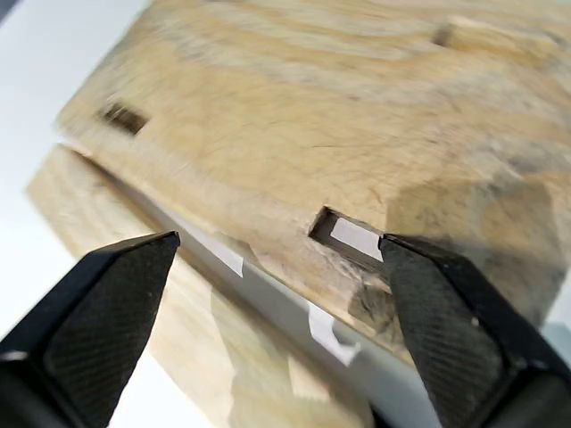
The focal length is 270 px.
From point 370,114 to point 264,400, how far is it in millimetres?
118

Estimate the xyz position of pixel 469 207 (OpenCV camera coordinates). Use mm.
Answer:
(60, -7, 88)

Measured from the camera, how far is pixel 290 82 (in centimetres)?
12.5

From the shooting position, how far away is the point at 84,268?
64mm

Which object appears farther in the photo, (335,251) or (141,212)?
(141,212)

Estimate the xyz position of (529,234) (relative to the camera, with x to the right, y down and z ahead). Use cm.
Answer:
(7.3, 0.2, 8.2)

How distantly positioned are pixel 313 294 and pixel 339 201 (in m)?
0.04

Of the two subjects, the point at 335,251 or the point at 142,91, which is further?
the point at 142,91

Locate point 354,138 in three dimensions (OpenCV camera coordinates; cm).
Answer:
(2.7, -3.6, 10.8)

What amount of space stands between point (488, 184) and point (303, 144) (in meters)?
0.07

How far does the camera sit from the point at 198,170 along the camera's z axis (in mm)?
125

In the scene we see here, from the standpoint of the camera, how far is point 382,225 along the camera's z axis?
0.313ft

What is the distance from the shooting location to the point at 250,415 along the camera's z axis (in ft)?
0.34

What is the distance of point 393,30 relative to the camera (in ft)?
0.37

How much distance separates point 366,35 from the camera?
0.383 ft

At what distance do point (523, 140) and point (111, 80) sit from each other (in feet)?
0.64

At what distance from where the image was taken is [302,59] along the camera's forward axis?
12.5cm

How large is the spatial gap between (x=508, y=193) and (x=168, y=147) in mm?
140

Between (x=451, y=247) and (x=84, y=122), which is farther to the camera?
(x=84, y=122)

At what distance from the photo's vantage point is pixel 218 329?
114mm
